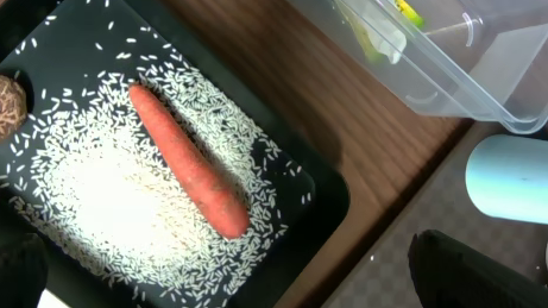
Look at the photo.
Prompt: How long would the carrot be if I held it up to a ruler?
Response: 5.3 in

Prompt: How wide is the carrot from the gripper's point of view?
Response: 0.9 in

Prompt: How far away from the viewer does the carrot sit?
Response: 10.9 in

